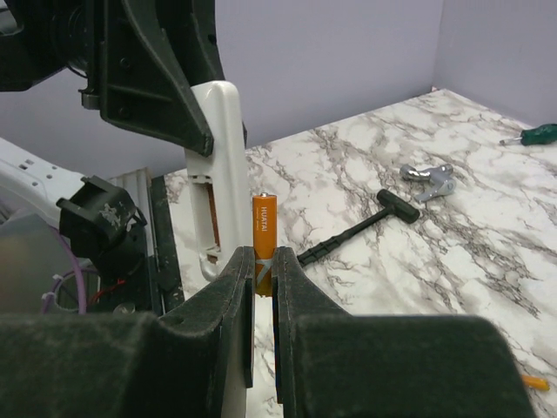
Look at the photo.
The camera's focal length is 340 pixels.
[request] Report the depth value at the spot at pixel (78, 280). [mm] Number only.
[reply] 482
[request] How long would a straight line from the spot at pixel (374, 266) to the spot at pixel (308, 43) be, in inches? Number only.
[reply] 19.5
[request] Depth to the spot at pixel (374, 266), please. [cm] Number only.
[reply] 46.2
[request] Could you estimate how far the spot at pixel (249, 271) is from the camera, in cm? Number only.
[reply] 11.7
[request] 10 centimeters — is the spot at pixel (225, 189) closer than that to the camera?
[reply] no
